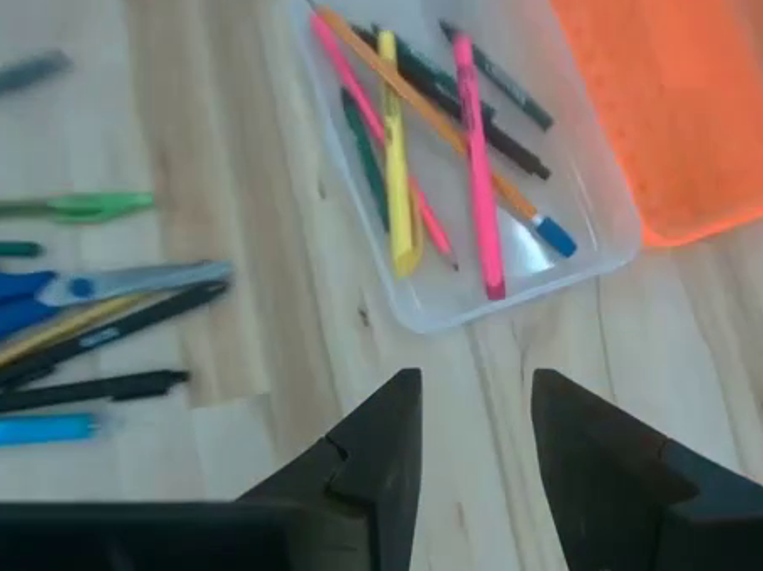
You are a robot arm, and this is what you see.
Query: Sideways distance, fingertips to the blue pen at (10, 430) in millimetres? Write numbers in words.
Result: Left by two hundred twenty-four millimetres.
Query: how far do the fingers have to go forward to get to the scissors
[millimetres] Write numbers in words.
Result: One hundred seventy-four millimetres.
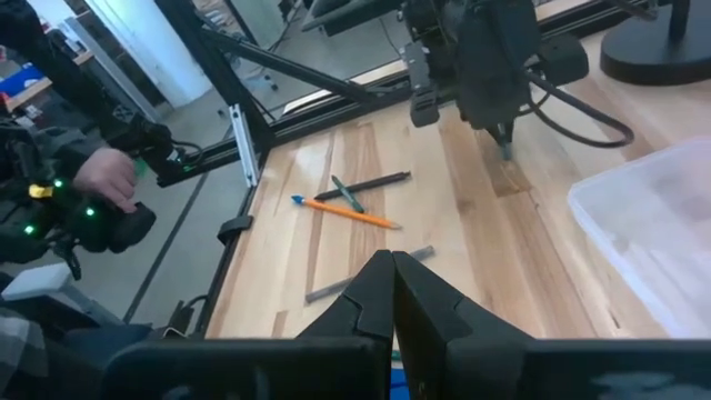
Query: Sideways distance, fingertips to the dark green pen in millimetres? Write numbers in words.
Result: Left by twenty-seven millimetres.
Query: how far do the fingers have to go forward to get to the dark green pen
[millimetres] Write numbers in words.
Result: Three hundred eighty-three millimetres.
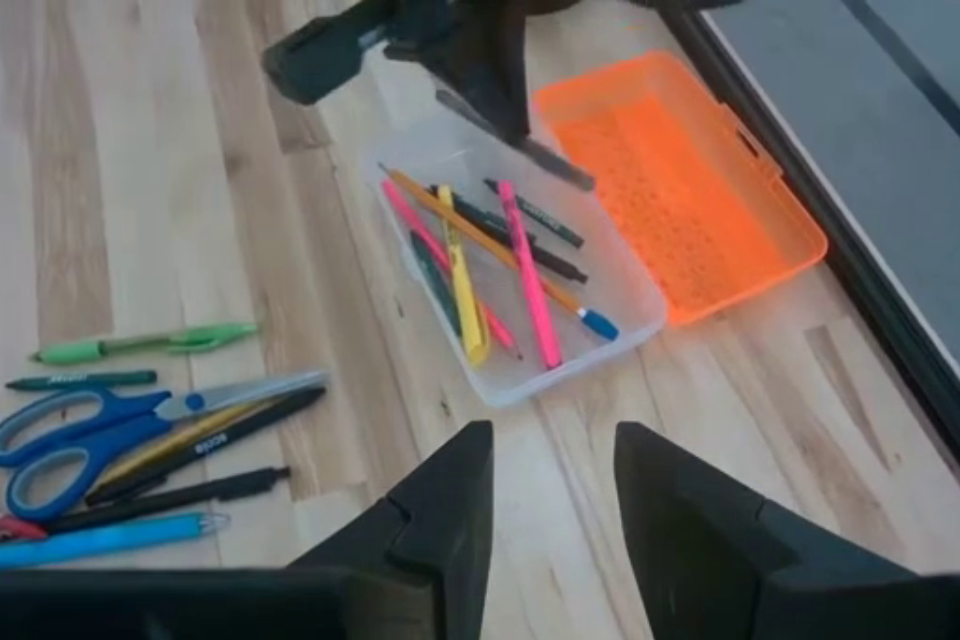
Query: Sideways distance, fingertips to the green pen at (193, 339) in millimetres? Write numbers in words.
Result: Left by two hundred five millimetres.
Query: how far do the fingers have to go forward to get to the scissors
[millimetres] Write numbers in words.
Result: Two hundred twenty-five millimetres.
